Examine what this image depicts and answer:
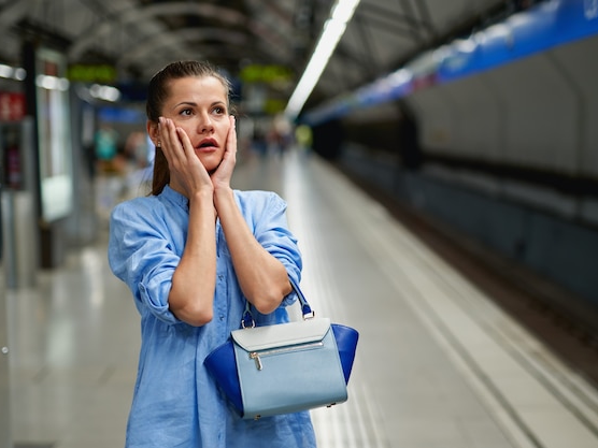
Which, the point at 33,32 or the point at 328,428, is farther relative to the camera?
the point at 33,32

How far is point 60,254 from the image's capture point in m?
9.05

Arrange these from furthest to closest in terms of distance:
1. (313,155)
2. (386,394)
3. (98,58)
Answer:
(313,155) → (98,58) → (386,394)

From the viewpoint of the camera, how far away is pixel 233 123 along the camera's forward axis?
1789mm

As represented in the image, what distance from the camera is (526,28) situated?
285 inches

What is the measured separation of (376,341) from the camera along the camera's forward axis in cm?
595

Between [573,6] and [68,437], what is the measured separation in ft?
15.5

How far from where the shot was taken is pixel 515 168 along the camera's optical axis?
13.2 m

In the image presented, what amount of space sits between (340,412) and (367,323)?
83.5 inches

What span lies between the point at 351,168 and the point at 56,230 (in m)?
33.1

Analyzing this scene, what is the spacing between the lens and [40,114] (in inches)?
338

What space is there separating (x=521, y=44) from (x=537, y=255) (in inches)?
159

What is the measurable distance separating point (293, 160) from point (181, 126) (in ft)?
141

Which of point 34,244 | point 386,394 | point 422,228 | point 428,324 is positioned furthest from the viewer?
point 422,228

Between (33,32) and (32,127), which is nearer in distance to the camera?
(32,127)

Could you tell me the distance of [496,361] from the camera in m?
5.42

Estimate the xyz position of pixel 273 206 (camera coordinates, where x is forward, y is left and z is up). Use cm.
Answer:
(189, 6, 4)

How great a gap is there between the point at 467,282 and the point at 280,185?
1417 centimetres

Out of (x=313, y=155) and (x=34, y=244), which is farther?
(x=313, y=155)

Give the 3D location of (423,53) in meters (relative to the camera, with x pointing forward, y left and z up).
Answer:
(12.95, -2.10, 2.89)

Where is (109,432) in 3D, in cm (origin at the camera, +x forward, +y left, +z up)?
(404, 101, -111)

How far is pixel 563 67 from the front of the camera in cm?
973

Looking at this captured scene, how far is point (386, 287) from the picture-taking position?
8.07 metres
